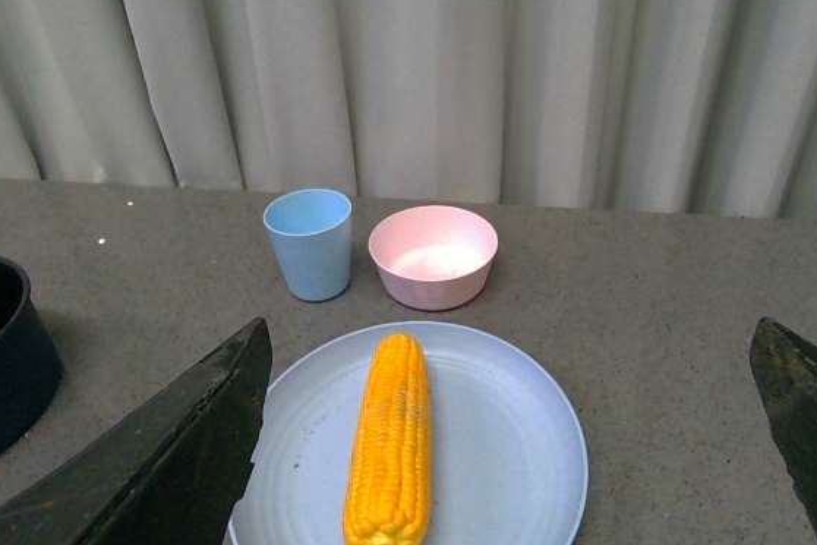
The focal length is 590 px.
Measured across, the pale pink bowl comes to 4.4 in.
